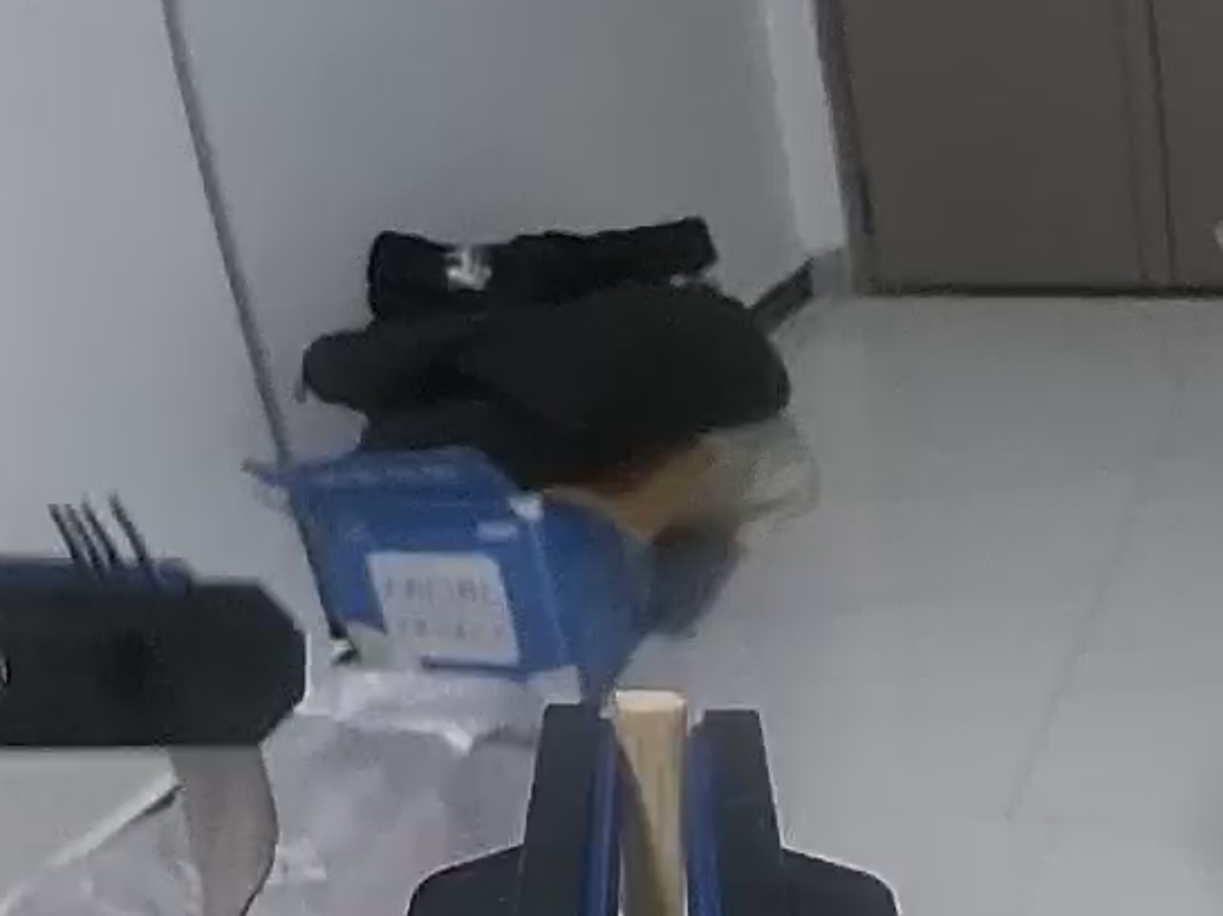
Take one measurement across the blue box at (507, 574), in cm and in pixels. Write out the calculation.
True span ~ 38.5 cm
Edge pixels: (305, 535), (653, 602)
Span in the image = sqrt((653 - 305)**2 + (602 - 535)**2) = 354 px
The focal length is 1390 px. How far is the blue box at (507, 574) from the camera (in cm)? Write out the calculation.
Distance = focal length * true span / span in the image = 1390 * 38.5 / 354 = 151.2 cm
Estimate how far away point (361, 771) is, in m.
1.159
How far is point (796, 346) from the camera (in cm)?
242.3
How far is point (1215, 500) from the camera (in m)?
1.615
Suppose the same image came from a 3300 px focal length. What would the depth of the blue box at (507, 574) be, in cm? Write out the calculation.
Distance = focal length * true span / span in the image = 3300 * 38.5 / 354 = 358.9 cm
